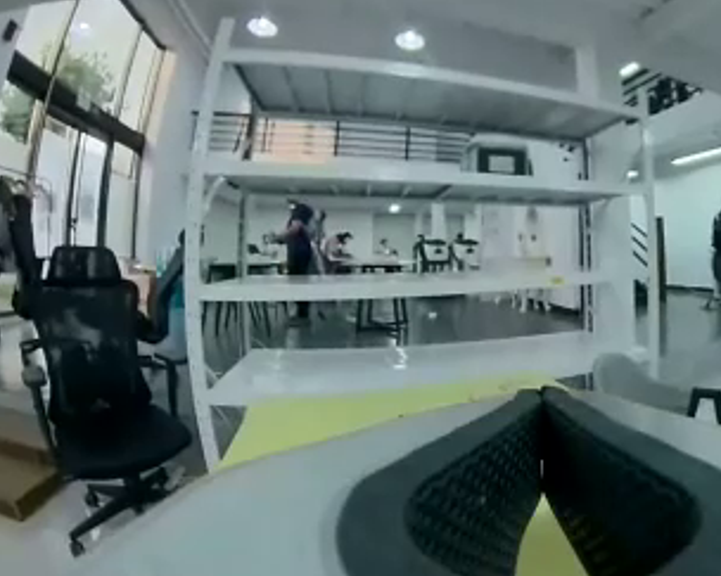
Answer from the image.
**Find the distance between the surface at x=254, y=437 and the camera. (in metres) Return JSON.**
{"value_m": 0.83}

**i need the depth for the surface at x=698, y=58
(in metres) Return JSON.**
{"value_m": 1.57}

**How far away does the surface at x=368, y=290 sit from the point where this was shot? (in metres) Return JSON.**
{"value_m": 1.35}

